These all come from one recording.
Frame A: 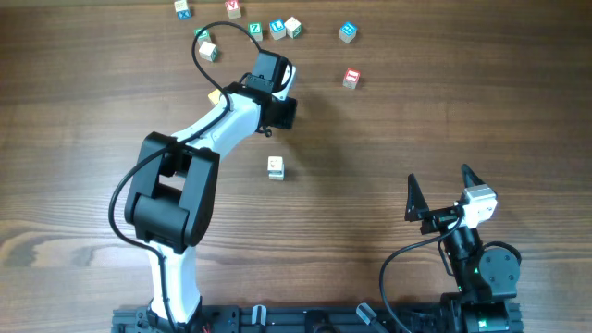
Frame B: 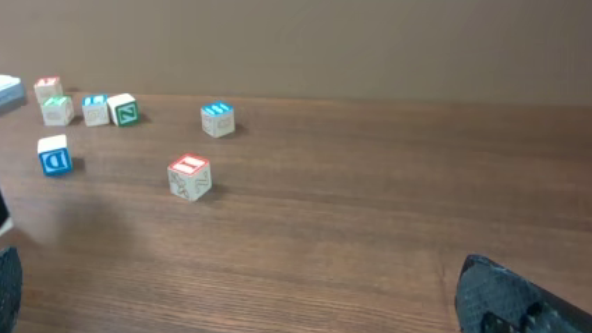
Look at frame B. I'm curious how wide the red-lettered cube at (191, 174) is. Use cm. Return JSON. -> {"answer_cm": 4.1}
